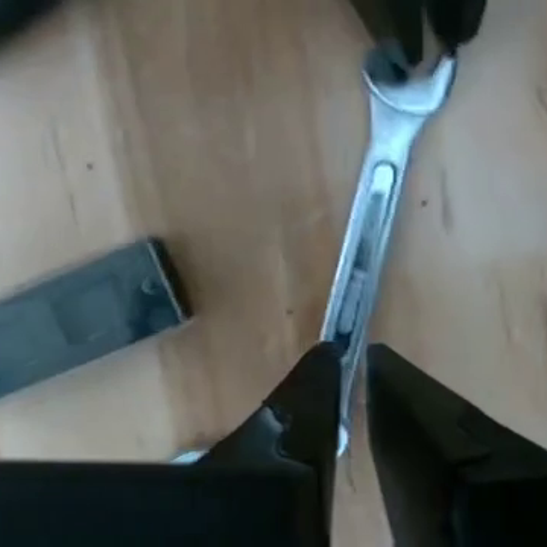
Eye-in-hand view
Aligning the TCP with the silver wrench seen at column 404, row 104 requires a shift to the right.
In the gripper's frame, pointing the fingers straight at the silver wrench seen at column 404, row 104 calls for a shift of 1.4 centimetres right and 5.3 centimetres up.
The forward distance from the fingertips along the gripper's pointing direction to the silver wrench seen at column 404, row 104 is 3.5 centimetres.
